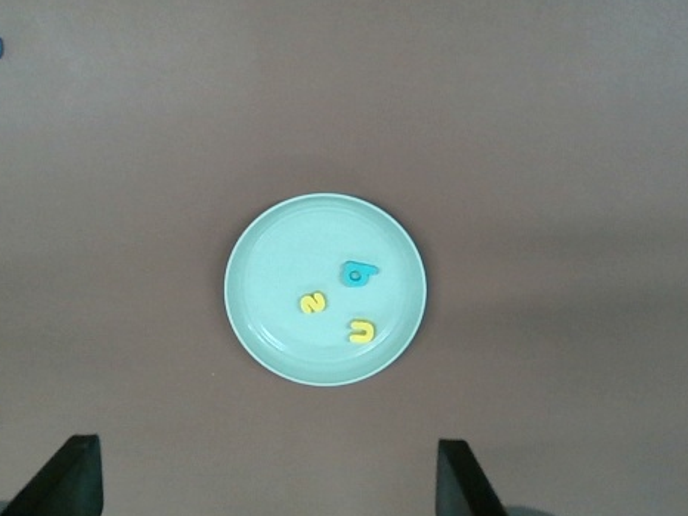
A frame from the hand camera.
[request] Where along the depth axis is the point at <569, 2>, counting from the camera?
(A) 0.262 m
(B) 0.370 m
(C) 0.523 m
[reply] C
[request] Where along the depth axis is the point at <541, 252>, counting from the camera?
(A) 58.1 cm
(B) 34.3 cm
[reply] A
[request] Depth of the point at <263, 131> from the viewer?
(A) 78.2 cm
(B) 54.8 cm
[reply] B
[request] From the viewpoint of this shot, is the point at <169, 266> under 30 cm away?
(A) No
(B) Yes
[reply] A
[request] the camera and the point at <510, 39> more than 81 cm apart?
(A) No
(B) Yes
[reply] A
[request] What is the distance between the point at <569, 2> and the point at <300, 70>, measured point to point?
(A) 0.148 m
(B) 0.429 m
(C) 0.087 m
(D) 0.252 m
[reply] D
